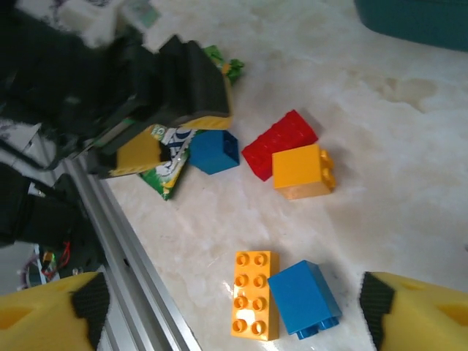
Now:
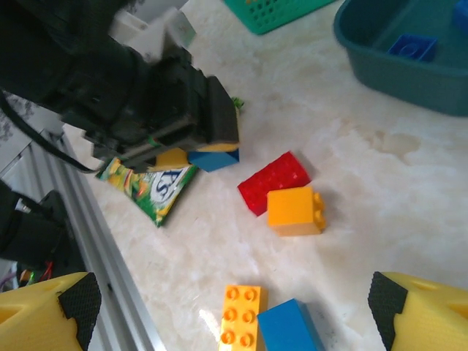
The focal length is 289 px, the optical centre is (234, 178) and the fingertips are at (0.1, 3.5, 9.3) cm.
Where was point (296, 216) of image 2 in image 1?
[303, 176]
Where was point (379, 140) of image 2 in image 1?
[390, 89]
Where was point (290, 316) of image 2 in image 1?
[302, 277]
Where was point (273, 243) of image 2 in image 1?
[281, 206]
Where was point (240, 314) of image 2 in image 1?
[252, 279]
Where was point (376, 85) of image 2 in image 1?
[385, 30]
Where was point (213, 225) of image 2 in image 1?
[220, 194]
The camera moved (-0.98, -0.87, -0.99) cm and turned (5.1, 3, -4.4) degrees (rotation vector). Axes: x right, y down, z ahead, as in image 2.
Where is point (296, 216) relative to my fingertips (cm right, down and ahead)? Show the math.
Match in image 1: (303, 176)
Lens distortion: small, but the shift is too small to rely on once the turn is undone
Depth ~ 23.0 cm
Right of the camera = (x - centre x) * depth / focal length = (296 - 234) * 23.0 / 289 = 4.9 cm
Down from the camera = (y - centre y) * depth / focal length = (216 - 178) * 23.0 / 289 = 3.0 cm
From the fingertips = (right, down, depth) - fingertips = (4.9, 3.0, 23.0) - (0.1, 3.5, 9.3) = (4.8, -0.5, 13.7) cm
Is that point where the fingertips would close? no
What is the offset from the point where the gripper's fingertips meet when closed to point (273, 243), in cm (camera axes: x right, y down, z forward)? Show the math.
Match in image 1: (281, 206)
Lens distortion: small
Without the rotation = (281, 206) rotated by (-5.1, -3, 4.4) degrees = (263, 235)
Disparity in x = 263 - 273 = -10 px
Pixels from centre = 263 - 234 = 29 px
Depth = (focal length * move right - pixels from centre * move ahead) / disparity = (289 * (-0.98) - 29 * (-0.99)) / (-10) = (-283.22 - (-28.71)) / (-10) = -254.51 / (-10) = 25.5 cm
Right of the camera = (x - centre x) * depth / focal length = (273 - 234) * 25.5 / 289 = 3.4 cm
Down from the camera = (y - centre y) * depth / focal length = (243 - 178) * 25.5 / 289 = 5.7 cm
From the fingertips = (right, down, depth) - fingertips = (3.4, 5.7, 25.5) - (0.1, 3.5, 9.3) = (3.3, 2.2, 16.2) cm
Is that point where the fingertips would close? no
